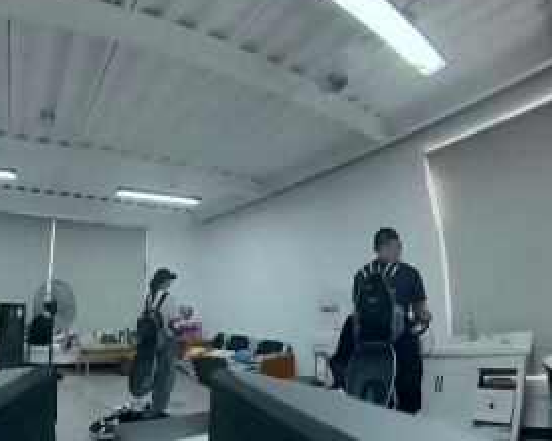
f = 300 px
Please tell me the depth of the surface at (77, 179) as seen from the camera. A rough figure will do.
Looks like 348 centimetres.
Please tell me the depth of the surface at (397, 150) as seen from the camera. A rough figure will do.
Looks like 341 centimetres.
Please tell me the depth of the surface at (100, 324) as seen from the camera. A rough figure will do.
Looks like 421 centimetres.
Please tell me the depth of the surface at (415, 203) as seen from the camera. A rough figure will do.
Looks like 324 centimetres.
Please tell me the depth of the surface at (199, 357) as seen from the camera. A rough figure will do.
Looks like 399 centimetres.
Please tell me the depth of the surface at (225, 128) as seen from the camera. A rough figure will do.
Looks like 299 centimetres.
